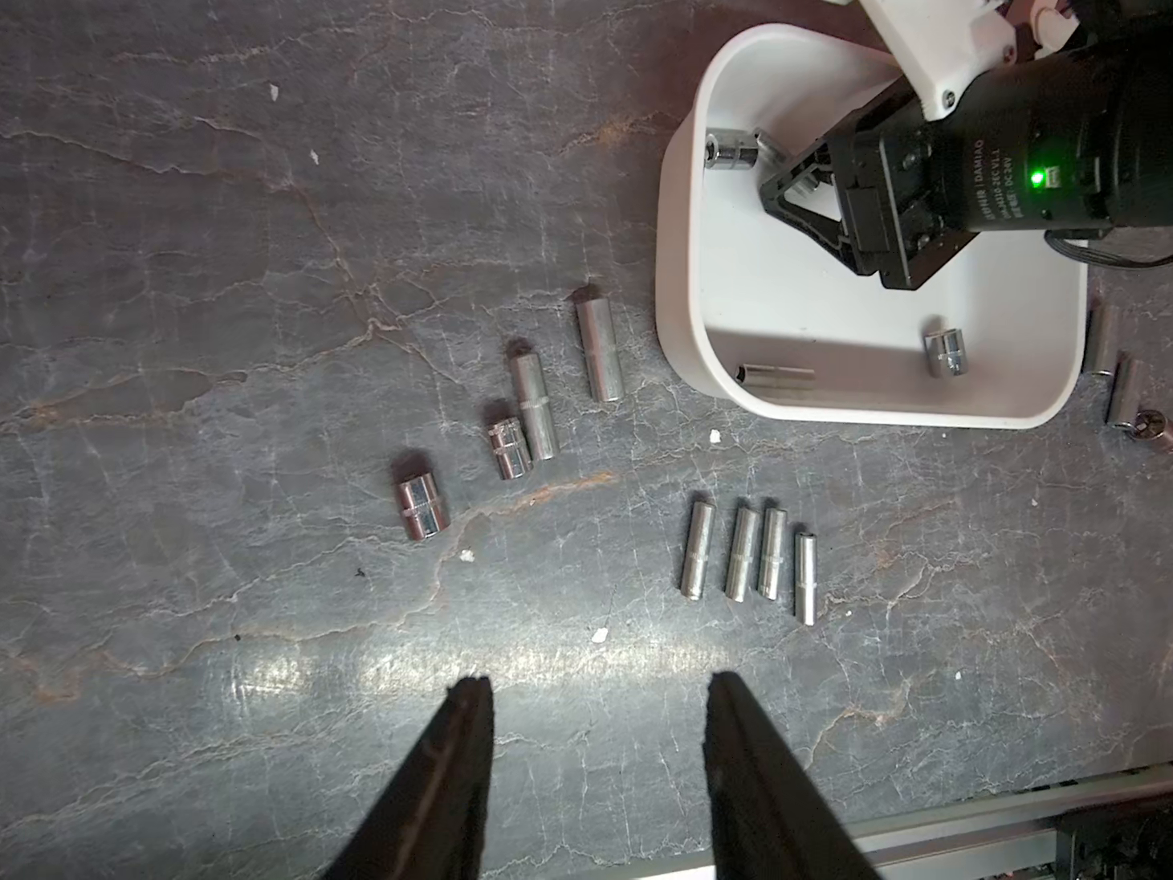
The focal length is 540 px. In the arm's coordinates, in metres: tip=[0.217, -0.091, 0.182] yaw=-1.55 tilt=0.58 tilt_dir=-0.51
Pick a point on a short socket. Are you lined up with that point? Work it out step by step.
Short socket: at (423, 507)
Going straight down, the gripper lands at: (482, 516)
Gap right in the picture ≈ -0.028 m
Gap up in the picture ≈ 0.009 m
Picture right, in the arm's axes = (cos(yaw), sin(yaw)) = (cos(-1.55), sin(-1.55)) = (0.021, -1.000)
Picture up, in the arm's axes = (-sin(yaw), cos(yaw)) = (1.000, 0.021)
Move = gap right × picture right + gap up × picture up = -0.028 × (0.021, -1.000) + 0.009 × (1.000, 0.021) = (0.008, 0.028) m
Target = tip + move = (0.217, -0.091) + (0.008, 0.028) = (0.225, -0.063) m
Distance to move = √(0.008² + 0.028²) = 0.029 m
Lined up (within 0.02 m)? 0.029 ≥ 0.02, so no
